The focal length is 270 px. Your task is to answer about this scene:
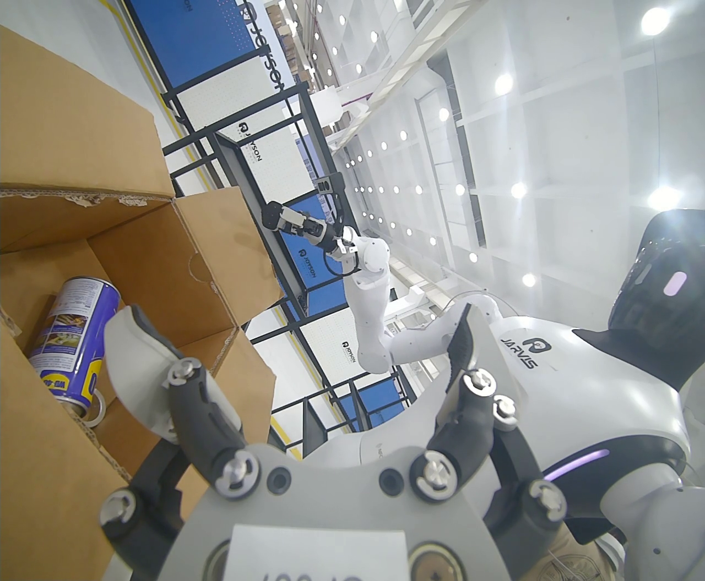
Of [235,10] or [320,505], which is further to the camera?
[235,10]

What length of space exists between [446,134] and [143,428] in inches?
232.80

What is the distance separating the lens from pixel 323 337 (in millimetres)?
3631

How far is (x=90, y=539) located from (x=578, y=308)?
572.0 centimetres

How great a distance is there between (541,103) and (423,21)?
2095 mm

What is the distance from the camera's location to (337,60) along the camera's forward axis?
17.404ft

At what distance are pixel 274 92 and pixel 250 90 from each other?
230 millimetres

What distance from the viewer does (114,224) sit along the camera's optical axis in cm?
38.1

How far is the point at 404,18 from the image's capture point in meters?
3.853

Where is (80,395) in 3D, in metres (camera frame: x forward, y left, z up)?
(0.239, 0.249, -0.097)

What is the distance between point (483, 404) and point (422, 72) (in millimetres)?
6136

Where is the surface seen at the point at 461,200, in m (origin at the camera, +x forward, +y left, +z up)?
(5.046, -2.409, 1.839)

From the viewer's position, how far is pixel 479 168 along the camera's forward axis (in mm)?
4522

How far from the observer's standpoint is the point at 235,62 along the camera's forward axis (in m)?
2.398

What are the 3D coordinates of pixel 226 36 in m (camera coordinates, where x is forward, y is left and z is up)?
(2.308, 1.043, 2.434)

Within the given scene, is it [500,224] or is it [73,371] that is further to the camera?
[500,224]

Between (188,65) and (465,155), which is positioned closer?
(188,65)

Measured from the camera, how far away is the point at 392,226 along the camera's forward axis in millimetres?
7020

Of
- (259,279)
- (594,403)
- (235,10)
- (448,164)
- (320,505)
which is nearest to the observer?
(320,505)

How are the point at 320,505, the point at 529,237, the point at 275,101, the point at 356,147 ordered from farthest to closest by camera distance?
the point at 356,147 → the point at 529,237 → the point at 275,101 → the point at 320,505

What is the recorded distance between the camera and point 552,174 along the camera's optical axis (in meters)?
3.700

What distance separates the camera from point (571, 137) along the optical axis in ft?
10.788

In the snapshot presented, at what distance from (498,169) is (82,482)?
547.9cm
